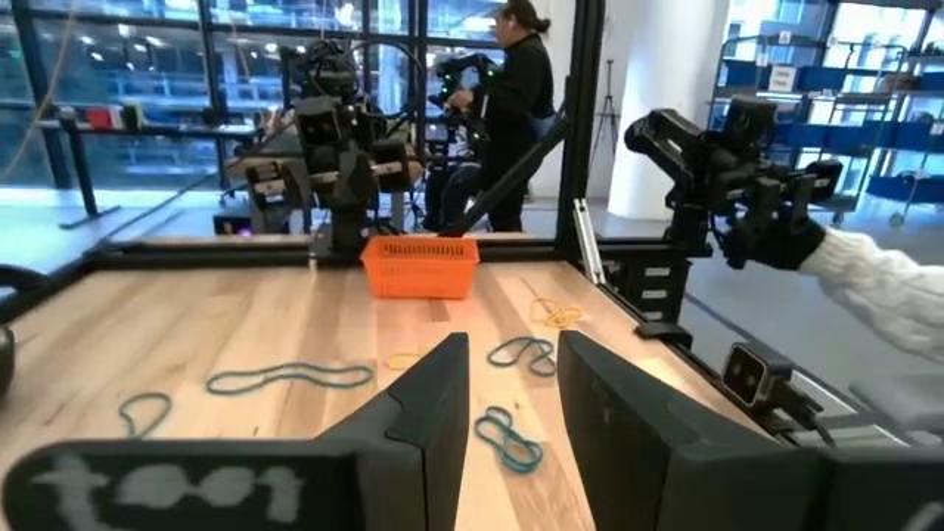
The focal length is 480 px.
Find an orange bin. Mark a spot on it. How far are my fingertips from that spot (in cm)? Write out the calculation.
Where the fingertips would meet: at (519, 354), depth: about 11.0 cm
Orange bin: at (421, 267), depth: about 62.2 cm
Ahead = object depth - fingertip depth = 62.2 - 11.0 = 51.2 cm
Right of the fingertips: about -8.0 cm
Down from the fingertips: about -2.3 cm
Total distance = sqrt(ahead^2 + right^2 + down^2) = sqrt(51.2^2 + (-8.0)^2 + (-2.3)^2) = 51.9 cm
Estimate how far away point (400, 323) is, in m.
0.566
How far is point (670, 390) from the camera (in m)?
0.076
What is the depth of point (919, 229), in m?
4.407
